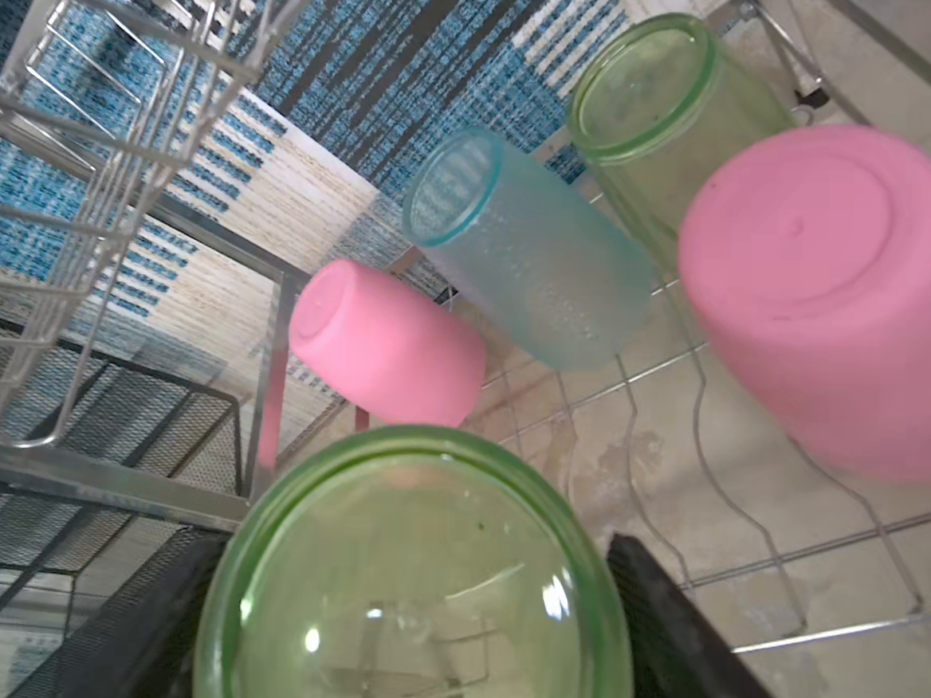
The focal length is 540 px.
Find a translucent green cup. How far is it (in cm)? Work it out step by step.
Position in the image: (414, 596)
Endpoints: (208, 592), (616, 592)
Size in pixels = 616 - 208 = 408 px
Physical size ~ 5.8 cm
Depth = focal length * physical size / size in pixels = 540 * 5.8 / 408 = 7.7 cm
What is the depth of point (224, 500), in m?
0.266
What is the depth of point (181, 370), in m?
0.496
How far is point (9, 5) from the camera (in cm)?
30.4
